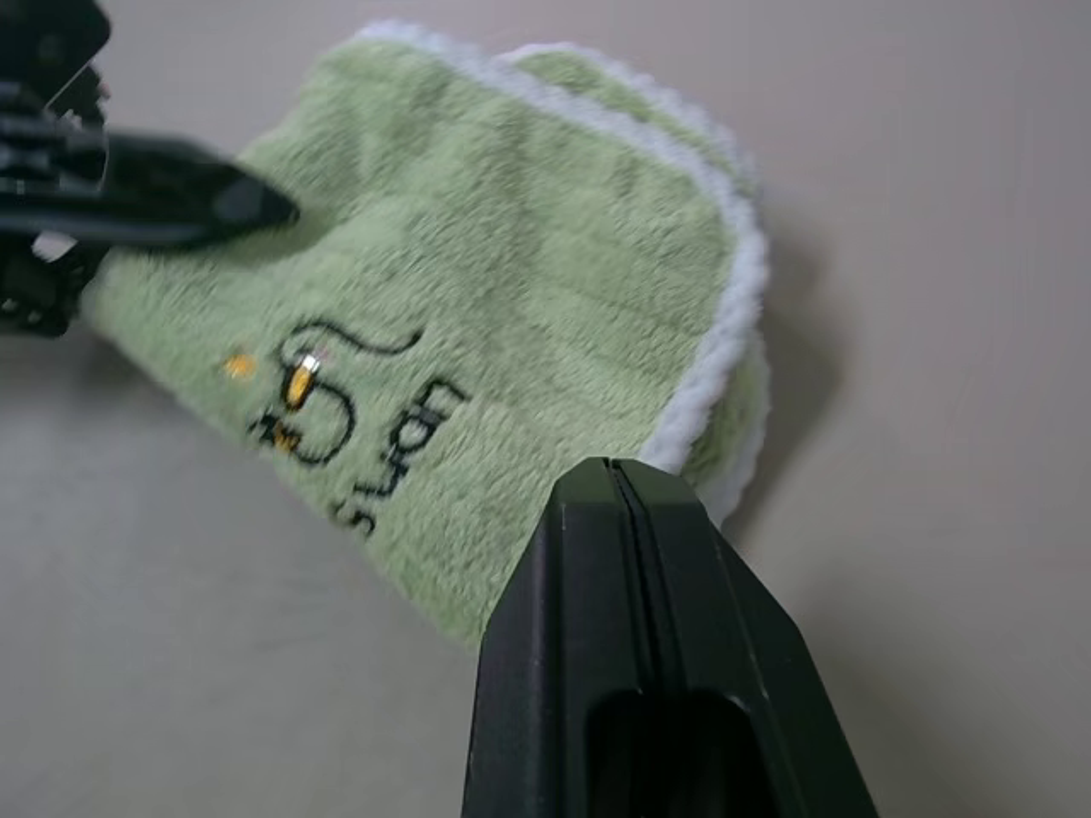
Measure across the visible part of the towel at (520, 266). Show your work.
Actual span ≈ 14.0 cm
Edge pixels: (314, 506), (671, 92)
Span in pixels = √((671 − 314)² + (506 − 92)²) = 547 px
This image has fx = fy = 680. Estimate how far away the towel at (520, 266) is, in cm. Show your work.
Distance = focal length × actual span / span in pixels = 680 × 14.0 / 547 = 17.4 cm
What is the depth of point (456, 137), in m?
0.18
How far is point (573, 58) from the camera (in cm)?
18.6
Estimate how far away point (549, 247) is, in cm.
16.7
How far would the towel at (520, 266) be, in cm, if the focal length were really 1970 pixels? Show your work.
Distance = focal length × actual span / span in pixels = 1970 × 14.0 / 547 = 50.4 cm
